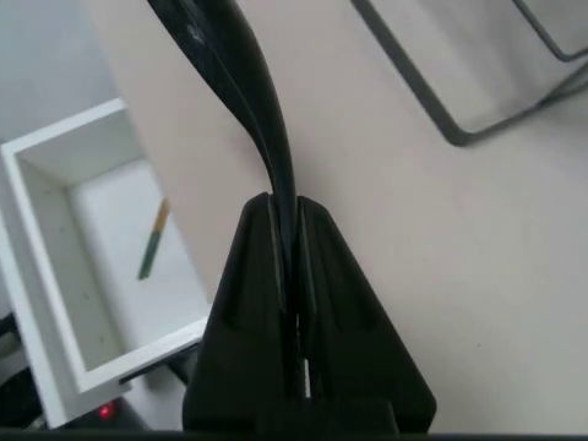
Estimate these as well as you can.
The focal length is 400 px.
Query: The point at x=331, y=42 closer than 8 inches to the lens?
Result: No.
Query: Give the 3D distance separating the point at x=156, y=281 and the point at x=551, y=321. (Unit: inches) Round it. Digits only.
Result: 20
Query: Give me the depth of the point at x=156, y=281. (Unit: inches) Round it. Digits only.
Result: 24
Query: Depth order question: does the point at x=135, y=317 come after the point at x=551, y=321 going away from the camera?
Result: Yes.
Query: Please estimate how far the point at x=490, y=382 lies from the point at x=135, y=317. (Unit: inches) Round it. Digits only.
Result: 20
Query: Say the depth of the point at x=490, y=382. (Unit: inches) Round it. Digits only.
Result: 9
Query: How far away does the point at x=437, y=311 sit from the point where this was shot (inches)? Round it. Digits only.
Result: 9
Query: Compute the depth of the point at x=533, y=325 in camera coordinates. (Unit: inches) Round it. Digits only.
Result: 10
